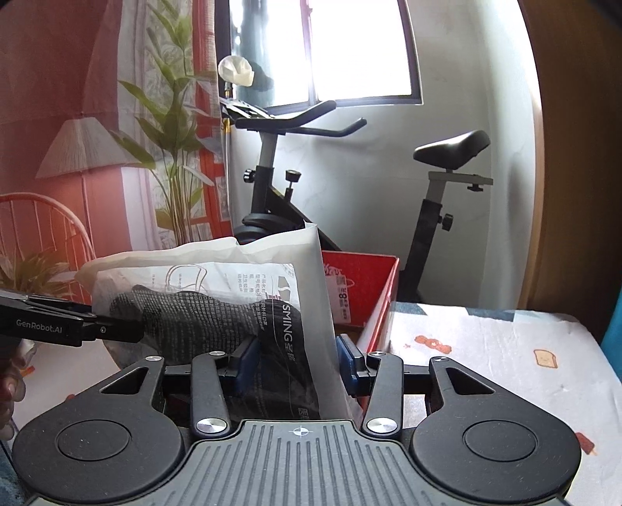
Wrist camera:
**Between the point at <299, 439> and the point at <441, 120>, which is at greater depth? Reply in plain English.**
The point at <441, 120>, it's more distant.

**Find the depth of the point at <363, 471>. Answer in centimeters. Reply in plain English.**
I'd say 4.8 cm.

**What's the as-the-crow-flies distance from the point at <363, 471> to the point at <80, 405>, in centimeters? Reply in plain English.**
approx 7.4 cm

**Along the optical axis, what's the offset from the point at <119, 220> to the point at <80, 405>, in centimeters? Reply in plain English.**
Something like -52.5 cm.

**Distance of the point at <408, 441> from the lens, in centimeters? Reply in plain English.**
Roughly 5.8 cm.

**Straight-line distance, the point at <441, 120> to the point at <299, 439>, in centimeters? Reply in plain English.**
116.7 cm

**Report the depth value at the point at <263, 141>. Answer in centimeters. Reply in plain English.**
That's 93.0 cm.

